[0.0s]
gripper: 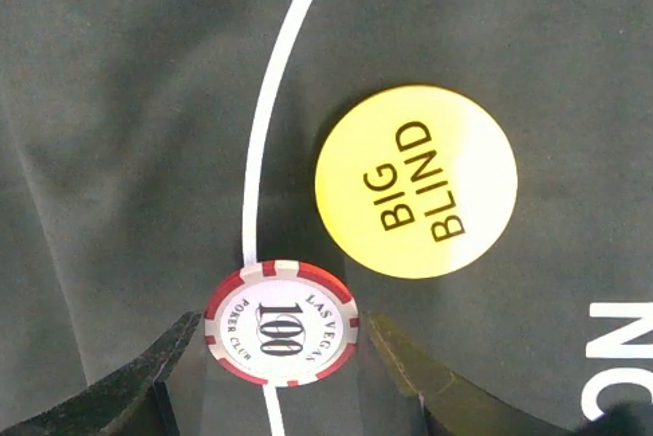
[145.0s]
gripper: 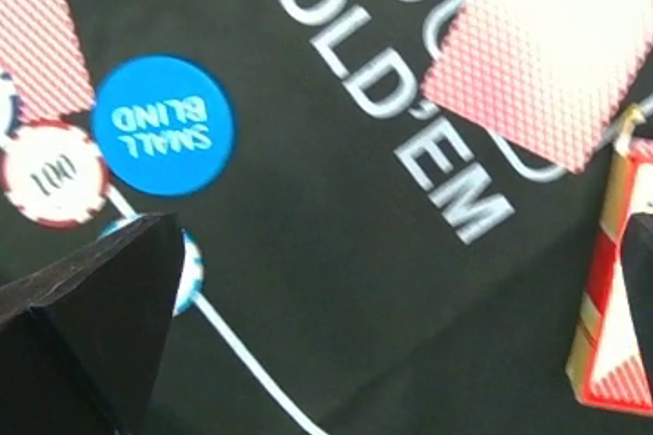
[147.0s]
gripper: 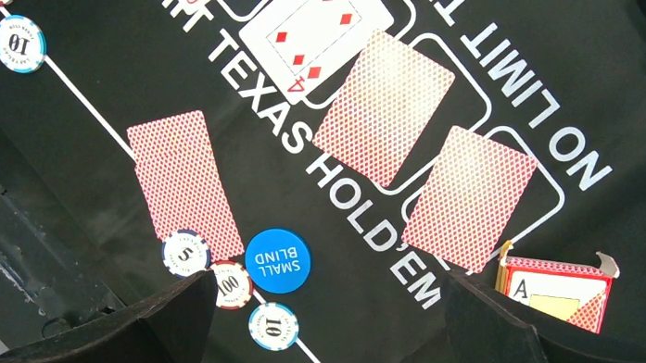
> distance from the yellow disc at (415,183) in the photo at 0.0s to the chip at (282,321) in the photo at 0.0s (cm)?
4.8
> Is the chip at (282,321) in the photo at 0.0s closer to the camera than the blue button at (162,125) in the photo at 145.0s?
Yes
